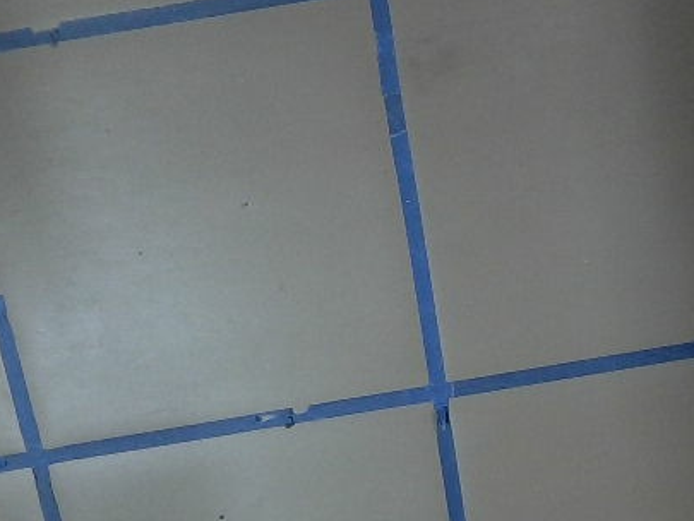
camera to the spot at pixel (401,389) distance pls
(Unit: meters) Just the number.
0.48
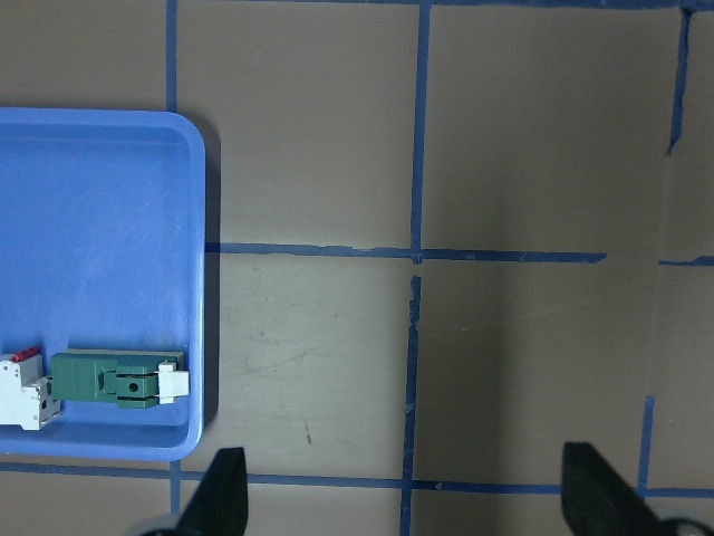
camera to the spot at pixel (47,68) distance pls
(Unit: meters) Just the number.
0.47
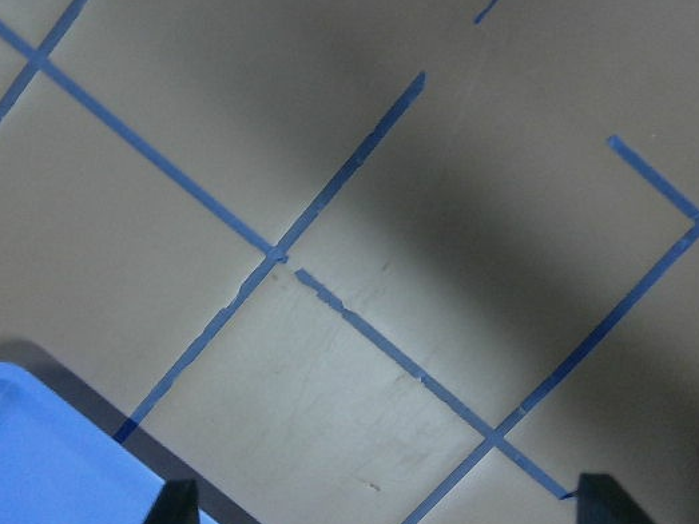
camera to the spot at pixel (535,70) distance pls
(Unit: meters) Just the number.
0.46
